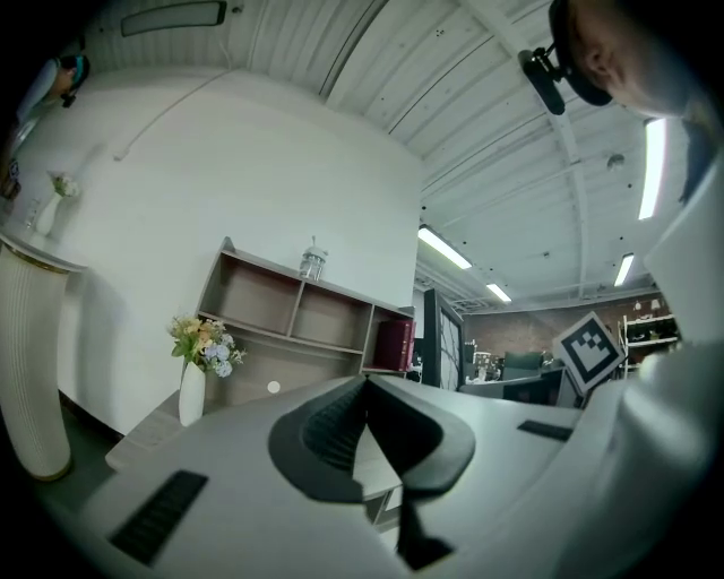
Prompt: Which is nearer to us in this shot, point 379,330 or point 476,321?
Response: Point 379,330

Prompt: From the camera, how far is point 376,135? Roughly is fine.
Response: 117 cm

Prompt: What's the camera depth reading for point 515,354? Roughly is fine.
Response: 176 cm

Prompt: Given point 420,285 and point 498,227, return the one closer to the camera.
Response: Point 498,227

Prompt: Estimate the camera's range to point 502,242. Roughly is fine.
Response: 225 cm

Prompt: Using depth, how far is point 420,285 from point 515,354? Roughly is fine.
Response: 266 cm

